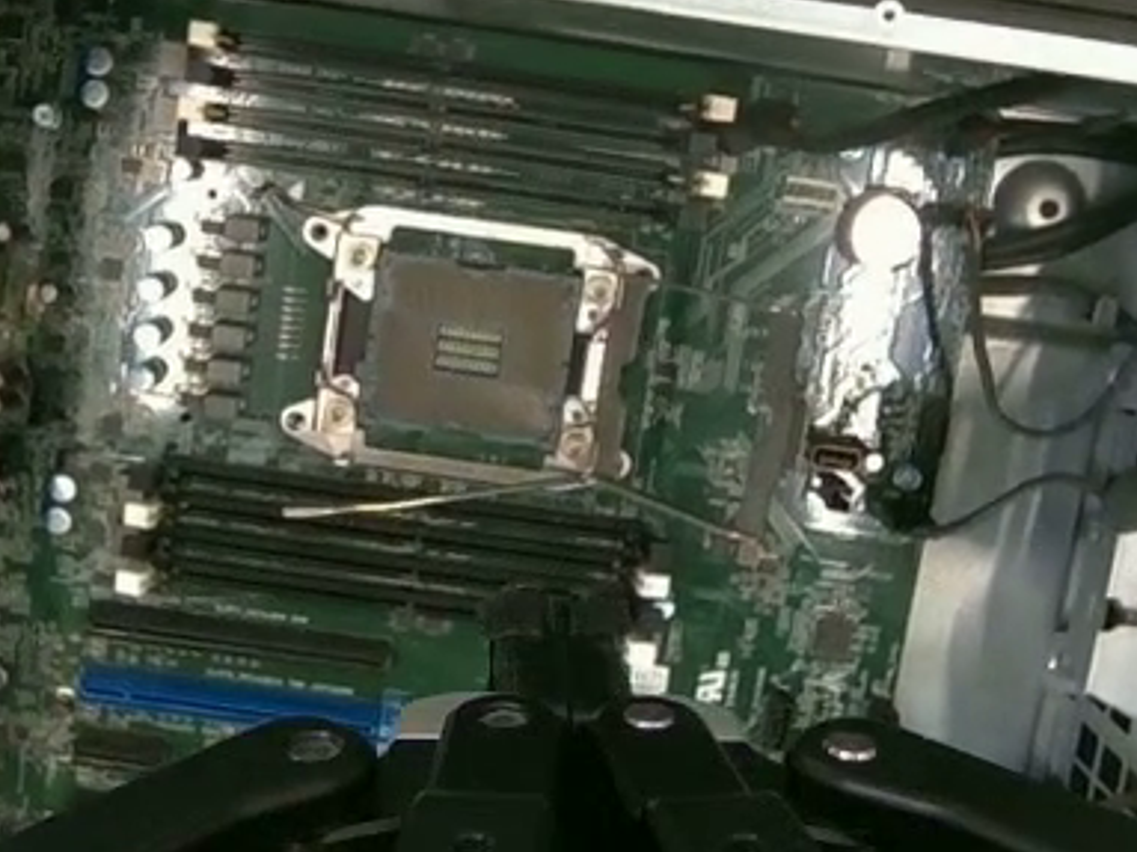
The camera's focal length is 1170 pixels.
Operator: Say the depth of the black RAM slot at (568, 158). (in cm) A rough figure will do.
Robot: 33 cm
